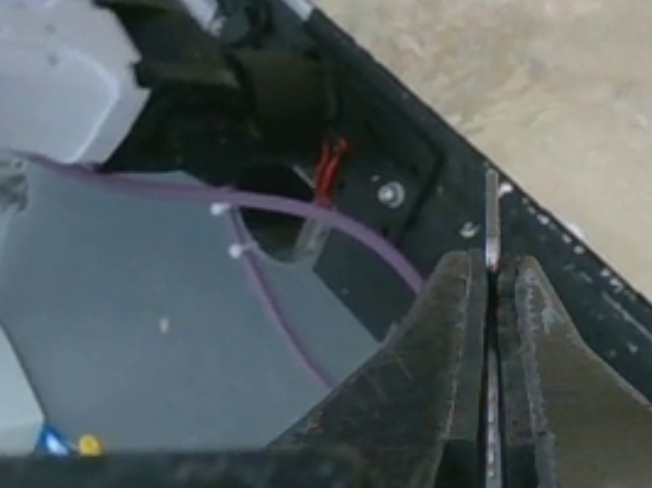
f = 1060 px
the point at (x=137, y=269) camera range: 31 in
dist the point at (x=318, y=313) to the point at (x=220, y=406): 5 in
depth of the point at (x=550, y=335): 4 in
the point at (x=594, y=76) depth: 19 in
